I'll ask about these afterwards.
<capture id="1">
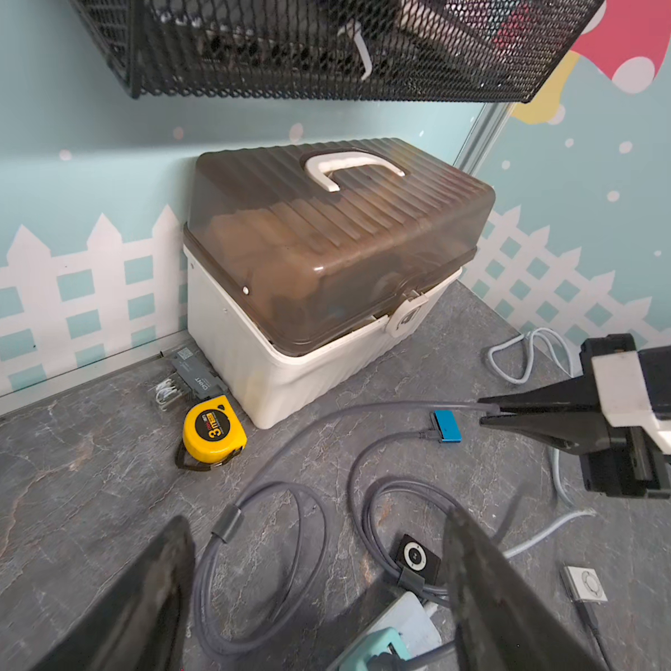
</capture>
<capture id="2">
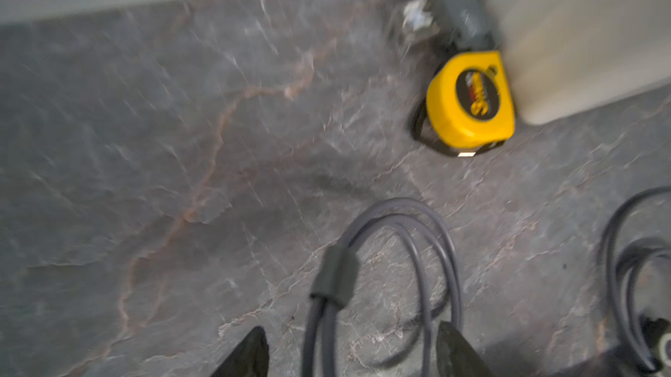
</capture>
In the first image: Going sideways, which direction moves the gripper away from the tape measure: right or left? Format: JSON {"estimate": "right"}
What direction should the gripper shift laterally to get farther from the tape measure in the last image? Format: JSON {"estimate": "left"}
